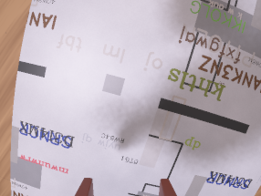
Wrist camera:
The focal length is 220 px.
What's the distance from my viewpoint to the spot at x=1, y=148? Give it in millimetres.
approx. 152 millimetres
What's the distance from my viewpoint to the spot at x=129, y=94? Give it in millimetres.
approx. 140 millimetres
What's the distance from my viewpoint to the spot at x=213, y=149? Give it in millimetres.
approx. 148 millimetres
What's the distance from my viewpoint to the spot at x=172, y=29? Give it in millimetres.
approx. 129 millimetres
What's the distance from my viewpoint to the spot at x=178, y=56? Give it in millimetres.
approx. 133 millimetres
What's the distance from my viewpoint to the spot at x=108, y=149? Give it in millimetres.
approx. 149 millimetres
